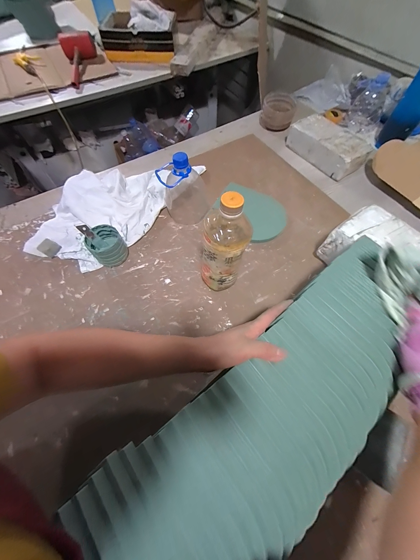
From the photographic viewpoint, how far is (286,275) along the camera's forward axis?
1.469 feet

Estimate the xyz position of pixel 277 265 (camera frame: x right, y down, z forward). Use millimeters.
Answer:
(145, -32, 459)

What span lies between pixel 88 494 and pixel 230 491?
0.14 metres

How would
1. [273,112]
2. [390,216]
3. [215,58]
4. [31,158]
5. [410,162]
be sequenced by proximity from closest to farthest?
[390,216] < [410,162] < [273,112] < [215,58] < [31,158]

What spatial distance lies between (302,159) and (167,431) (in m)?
0.72

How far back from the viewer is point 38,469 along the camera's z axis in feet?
1.00

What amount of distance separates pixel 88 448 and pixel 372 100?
3.608ft

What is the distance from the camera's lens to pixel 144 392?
346mm

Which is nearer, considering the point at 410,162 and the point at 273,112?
the point at 410,162

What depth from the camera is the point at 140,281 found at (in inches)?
17.36

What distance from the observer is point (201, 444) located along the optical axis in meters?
0.23

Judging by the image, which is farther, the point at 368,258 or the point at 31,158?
the point at 31,158

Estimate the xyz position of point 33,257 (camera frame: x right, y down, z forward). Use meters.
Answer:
(-0.391, -0.050, 0.472)

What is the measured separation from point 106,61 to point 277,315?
1421 mm

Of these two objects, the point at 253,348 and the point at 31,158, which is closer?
the point at 253,348

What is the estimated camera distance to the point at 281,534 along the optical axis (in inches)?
8.21

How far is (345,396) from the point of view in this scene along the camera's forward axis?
0.823ft

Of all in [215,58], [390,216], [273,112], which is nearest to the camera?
[390,216]

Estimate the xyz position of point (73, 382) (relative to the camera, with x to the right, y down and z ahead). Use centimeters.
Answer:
(-16.5, 12.4, 25.8)

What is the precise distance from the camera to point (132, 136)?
4.307ft

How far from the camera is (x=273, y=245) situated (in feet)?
1.58

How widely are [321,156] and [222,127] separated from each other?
323 millimetres

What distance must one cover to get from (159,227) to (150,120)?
4.249ft
